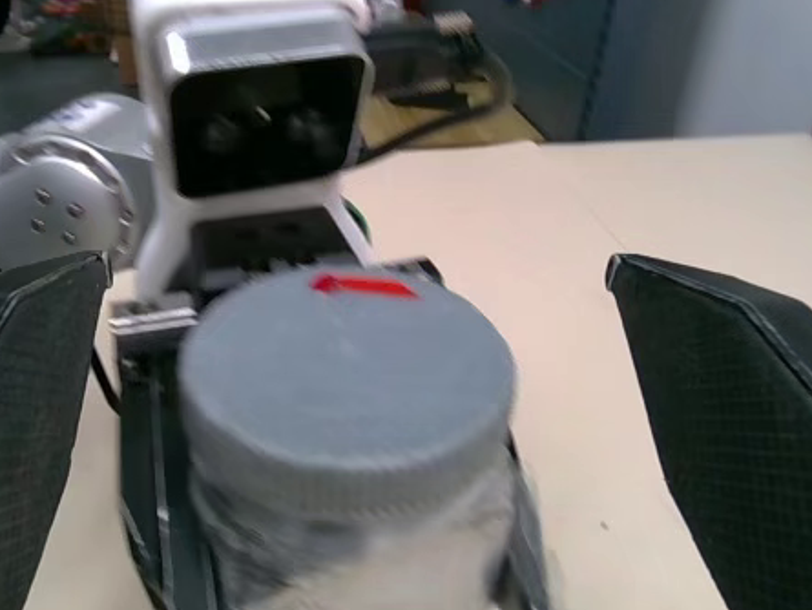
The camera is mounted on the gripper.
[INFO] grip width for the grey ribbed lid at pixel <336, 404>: 43 millimetres
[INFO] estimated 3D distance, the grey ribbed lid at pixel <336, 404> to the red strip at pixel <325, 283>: 26 millimetres
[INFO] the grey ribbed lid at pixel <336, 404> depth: 87 millimetres
